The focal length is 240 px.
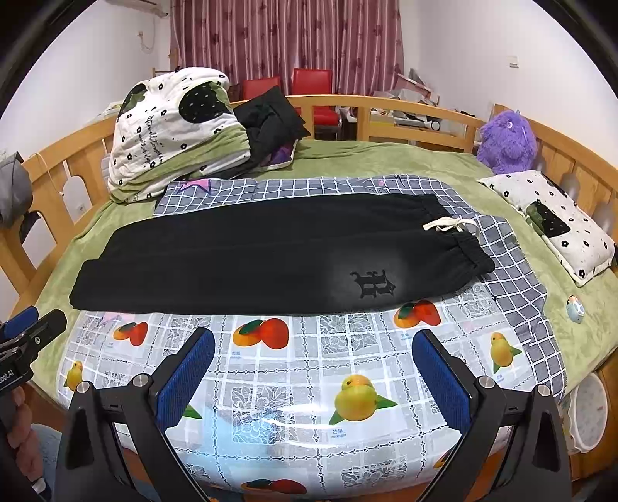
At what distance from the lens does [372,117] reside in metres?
1.543

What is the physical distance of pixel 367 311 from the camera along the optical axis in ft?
1.211

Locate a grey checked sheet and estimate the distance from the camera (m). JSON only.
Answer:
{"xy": [309, 189], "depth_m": 0.672}

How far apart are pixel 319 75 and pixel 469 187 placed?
71.47 inches

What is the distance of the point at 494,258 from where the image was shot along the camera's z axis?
1.463 feet

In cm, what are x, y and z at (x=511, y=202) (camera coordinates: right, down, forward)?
(78.2, -24.0, 67.9)

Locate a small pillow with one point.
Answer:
(552,224)

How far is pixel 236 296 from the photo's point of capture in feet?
1.223

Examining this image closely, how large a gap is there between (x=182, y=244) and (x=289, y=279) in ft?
0.930

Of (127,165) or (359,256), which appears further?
(127,165)

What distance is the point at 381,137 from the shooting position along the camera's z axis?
1075 mm

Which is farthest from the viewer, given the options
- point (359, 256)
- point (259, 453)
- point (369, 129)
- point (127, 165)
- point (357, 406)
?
point (369, 129)

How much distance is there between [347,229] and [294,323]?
252 mm

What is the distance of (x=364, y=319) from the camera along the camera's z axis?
359 millimetres

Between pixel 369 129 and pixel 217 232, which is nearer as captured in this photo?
pixel 217 232

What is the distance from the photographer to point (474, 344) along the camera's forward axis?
29.3 cm

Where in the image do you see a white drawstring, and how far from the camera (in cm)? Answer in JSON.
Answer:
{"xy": [449, 225], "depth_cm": 47.9}

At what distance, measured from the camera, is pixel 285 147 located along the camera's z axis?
82.6 cm

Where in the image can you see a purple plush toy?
[506,141]

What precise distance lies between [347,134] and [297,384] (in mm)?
1926

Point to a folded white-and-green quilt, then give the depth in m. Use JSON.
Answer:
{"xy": [174, 131], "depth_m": 0.617}

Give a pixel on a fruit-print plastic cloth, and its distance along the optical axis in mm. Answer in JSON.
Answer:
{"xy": [309, 366], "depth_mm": 298}

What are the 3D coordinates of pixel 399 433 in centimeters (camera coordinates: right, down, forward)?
(10.3, 20.3, 21.8)
